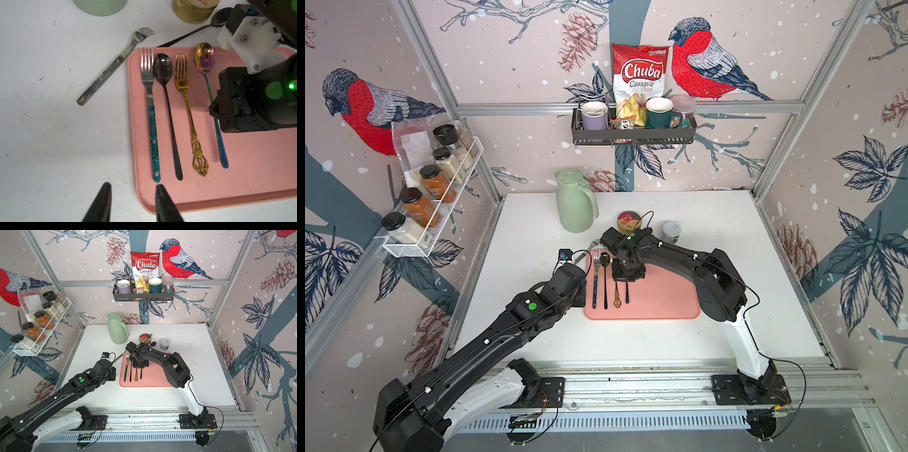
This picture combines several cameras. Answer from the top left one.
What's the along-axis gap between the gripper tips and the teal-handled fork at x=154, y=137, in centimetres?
13.3 cm

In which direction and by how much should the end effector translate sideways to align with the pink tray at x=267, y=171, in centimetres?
22.8 cm right

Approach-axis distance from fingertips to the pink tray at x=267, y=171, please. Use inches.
4.5 in

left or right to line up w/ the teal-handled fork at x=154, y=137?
right

